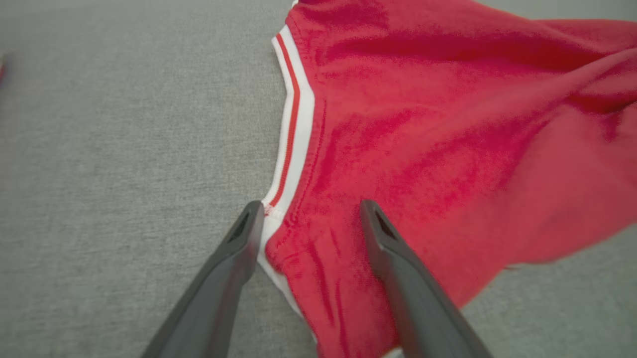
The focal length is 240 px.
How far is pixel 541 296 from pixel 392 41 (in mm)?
170

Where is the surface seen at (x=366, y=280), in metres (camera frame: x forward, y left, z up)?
(0.097, -0.019, -0.036)

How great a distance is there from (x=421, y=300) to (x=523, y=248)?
7.9 cm

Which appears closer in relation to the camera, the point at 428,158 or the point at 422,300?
the point at 422,300

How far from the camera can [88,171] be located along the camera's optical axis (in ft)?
0.384

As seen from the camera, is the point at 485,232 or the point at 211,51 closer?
the point at 485,232

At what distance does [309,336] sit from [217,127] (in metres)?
0.115

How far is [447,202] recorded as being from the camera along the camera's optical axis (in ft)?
0.380

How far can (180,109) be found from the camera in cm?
14.2

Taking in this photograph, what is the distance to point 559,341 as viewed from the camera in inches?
3.84

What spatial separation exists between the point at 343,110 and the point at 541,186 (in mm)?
108

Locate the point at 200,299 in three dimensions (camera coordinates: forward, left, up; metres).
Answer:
(0.063, 0.031, -0.029)

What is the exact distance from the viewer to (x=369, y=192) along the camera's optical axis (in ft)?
0.380

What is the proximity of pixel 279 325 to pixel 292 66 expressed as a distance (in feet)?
0.495

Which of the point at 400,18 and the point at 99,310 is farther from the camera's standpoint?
the point at 400,18

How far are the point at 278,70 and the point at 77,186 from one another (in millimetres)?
133

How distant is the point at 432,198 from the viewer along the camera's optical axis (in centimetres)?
11.6

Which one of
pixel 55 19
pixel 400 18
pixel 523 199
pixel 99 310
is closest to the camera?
pixel 99 310

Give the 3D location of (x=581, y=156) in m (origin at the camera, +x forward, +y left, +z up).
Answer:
(0.125, -0.143, 0.018)

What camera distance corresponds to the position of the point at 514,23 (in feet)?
0.498

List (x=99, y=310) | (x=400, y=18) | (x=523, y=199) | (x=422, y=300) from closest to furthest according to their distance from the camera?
(x=422, y=300)
(x=99, y=310)
(x=523, y=199)
(x=400, y=18)

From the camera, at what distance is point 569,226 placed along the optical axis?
111 millimetres

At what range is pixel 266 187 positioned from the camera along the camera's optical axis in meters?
0.119
